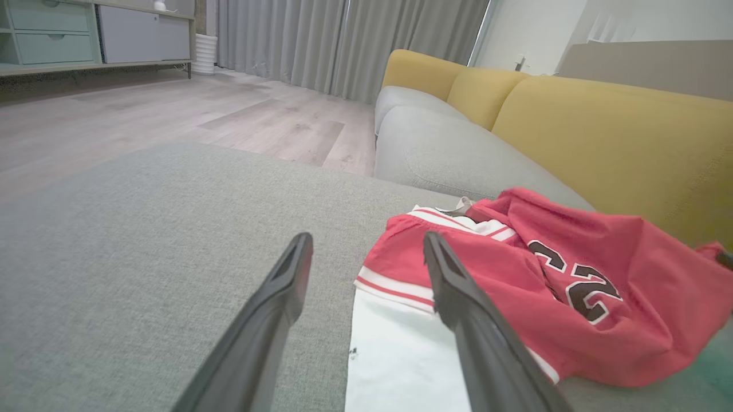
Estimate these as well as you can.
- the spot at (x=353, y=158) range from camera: 165 centimetres.
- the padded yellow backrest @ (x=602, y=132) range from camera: 83 centimetres.
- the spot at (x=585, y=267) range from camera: 25 centimetres.
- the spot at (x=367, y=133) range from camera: 223 centimetres.
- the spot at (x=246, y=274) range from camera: 21 centimetres.
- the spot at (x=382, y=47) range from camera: 329 centimetres.
